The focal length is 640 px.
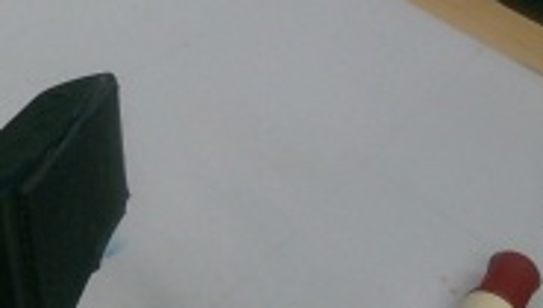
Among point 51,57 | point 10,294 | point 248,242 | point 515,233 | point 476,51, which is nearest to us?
point 10,294

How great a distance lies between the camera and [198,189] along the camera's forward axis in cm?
28.2

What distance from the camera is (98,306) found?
237 mm

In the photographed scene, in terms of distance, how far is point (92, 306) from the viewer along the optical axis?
237 millimetres

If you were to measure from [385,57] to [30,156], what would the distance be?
1.056 ft

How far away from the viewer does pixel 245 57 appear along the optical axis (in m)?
0.352

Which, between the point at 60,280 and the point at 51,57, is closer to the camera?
the point at 60,280

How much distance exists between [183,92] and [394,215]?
0.121 meters

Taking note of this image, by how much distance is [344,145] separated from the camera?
317mm

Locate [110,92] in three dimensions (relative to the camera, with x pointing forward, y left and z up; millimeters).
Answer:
(95, 24, 9)

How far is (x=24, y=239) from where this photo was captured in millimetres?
70

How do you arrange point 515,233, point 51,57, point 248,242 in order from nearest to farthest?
1. point 248,242
2. point 515,233
3. point 51,57

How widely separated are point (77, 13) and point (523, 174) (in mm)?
255

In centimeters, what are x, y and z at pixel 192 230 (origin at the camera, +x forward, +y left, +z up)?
(26.7, 3.2, -3.1)

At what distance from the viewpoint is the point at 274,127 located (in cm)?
31.7

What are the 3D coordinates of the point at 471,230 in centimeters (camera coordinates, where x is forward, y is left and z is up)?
(29.4, -9.2, -3.5)

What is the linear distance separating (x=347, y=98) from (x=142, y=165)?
119 millimetres

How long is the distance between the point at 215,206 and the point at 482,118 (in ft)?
0.541

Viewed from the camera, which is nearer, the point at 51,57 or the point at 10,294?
the point at 10,294

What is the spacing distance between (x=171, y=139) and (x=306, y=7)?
0.148 meters

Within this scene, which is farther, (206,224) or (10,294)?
(206,224)

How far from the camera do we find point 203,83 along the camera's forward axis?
0.331m

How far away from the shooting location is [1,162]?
0.074m
